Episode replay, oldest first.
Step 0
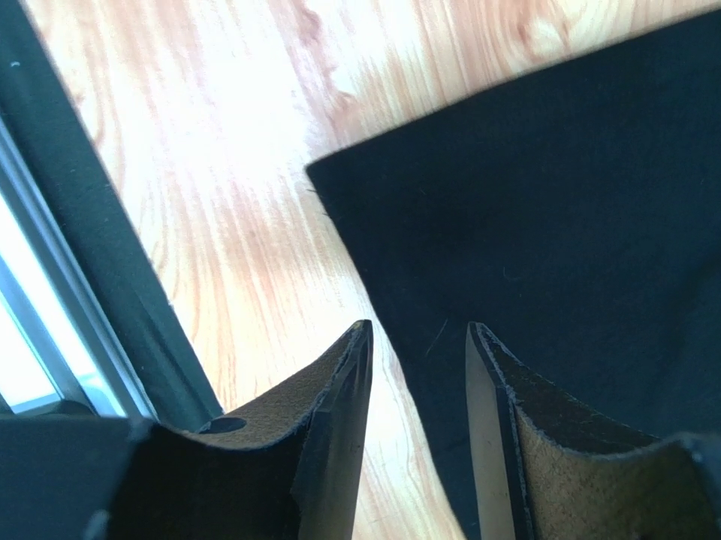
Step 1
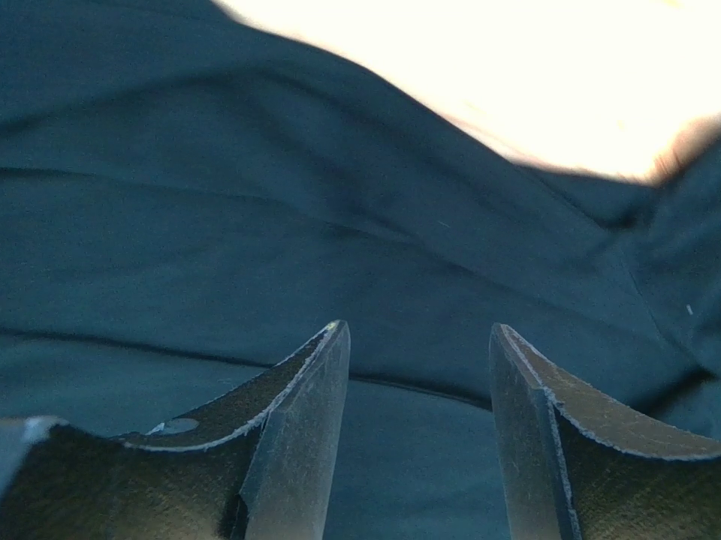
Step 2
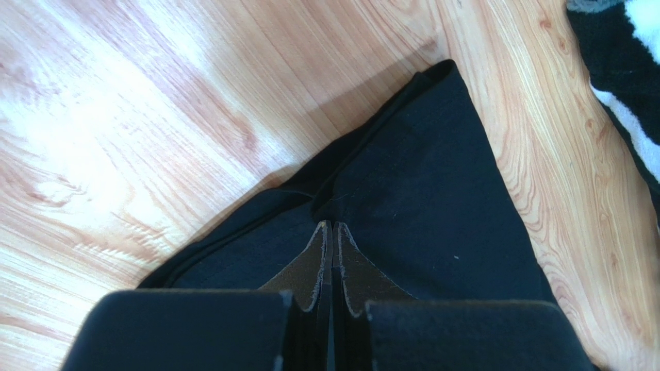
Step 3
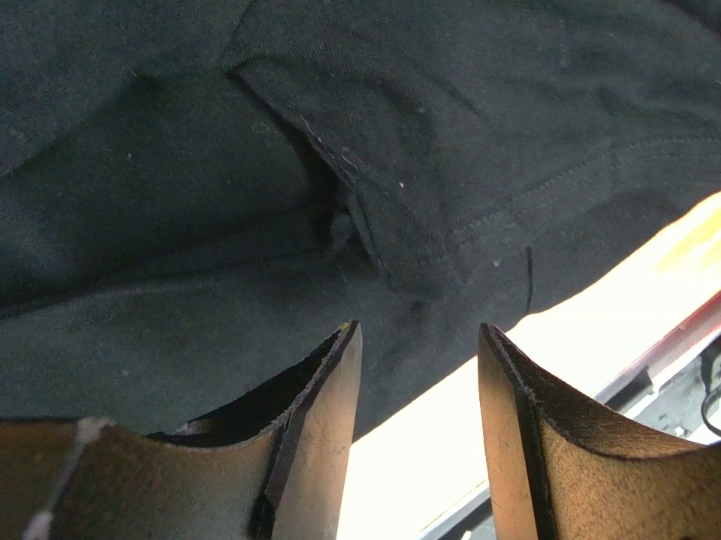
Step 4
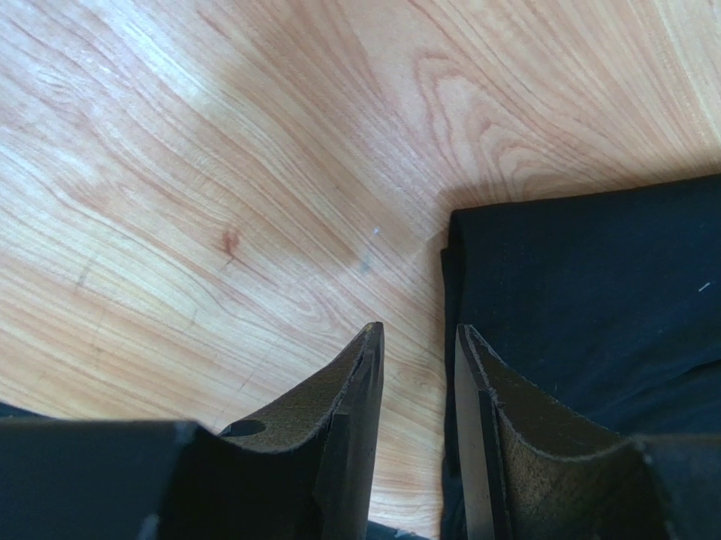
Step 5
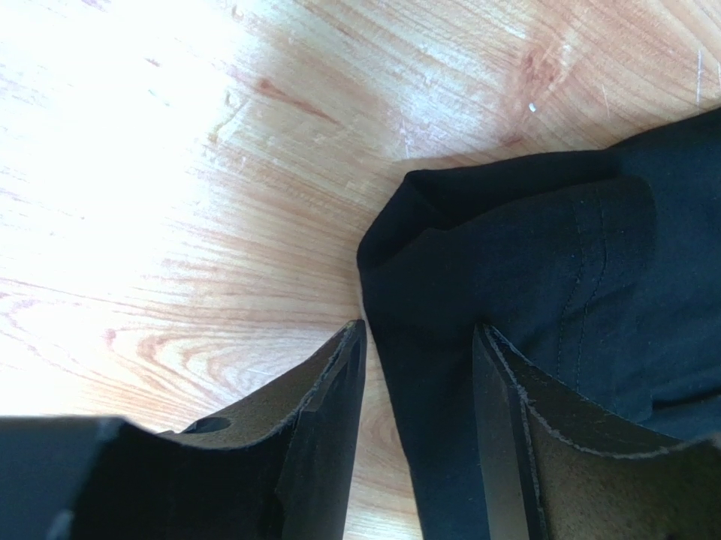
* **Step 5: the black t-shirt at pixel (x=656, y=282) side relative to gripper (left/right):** right
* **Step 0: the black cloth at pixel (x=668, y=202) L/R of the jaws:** right
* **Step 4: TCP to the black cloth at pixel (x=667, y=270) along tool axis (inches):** 2.4
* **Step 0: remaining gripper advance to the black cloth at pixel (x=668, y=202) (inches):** 2.9
